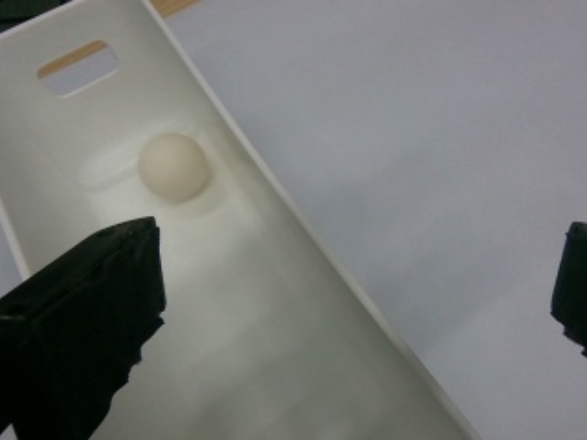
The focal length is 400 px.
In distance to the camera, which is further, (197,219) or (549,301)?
(197,219)

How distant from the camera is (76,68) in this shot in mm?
320

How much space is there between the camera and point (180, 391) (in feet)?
0.70

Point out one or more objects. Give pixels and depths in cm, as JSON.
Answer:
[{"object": "ball", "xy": [173, 167], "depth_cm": 24.2}, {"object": "bin", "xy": [233, 303], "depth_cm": 22.9}]

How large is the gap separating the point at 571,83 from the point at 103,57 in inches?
13.71

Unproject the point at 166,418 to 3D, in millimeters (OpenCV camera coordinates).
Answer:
(-64, 101, 206)

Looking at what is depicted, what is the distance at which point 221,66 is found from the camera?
0.30 meters

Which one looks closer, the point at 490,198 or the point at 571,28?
the point at 490,198

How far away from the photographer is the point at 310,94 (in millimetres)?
285

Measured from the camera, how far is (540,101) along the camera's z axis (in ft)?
0.85

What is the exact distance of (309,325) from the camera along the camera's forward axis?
218 mm

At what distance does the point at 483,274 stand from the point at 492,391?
0.202 ft

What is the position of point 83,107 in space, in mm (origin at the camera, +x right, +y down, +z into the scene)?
(-124, -67, 245)

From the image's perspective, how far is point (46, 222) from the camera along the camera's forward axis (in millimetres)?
211

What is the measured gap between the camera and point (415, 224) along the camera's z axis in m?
0.23

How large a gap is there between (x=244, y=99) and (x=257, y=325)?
16.0 centimetres

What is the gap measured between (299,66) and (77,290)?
0.873 feet
